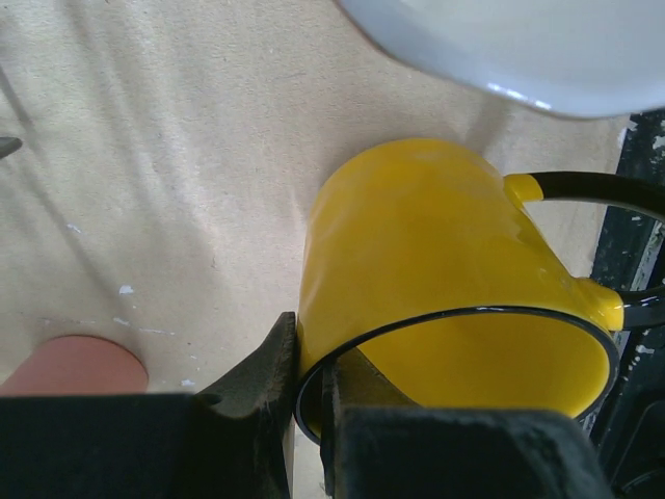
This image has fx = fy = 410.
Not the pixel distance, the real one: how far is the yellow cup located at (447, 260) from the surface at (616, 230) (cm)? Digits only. 14.7
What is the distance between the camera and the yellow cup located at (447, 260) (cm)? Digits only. 9.8
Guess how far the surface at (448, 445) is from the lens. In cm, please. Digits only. 3.1
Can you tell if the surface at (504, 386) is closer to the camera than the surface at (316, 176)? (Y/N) Y
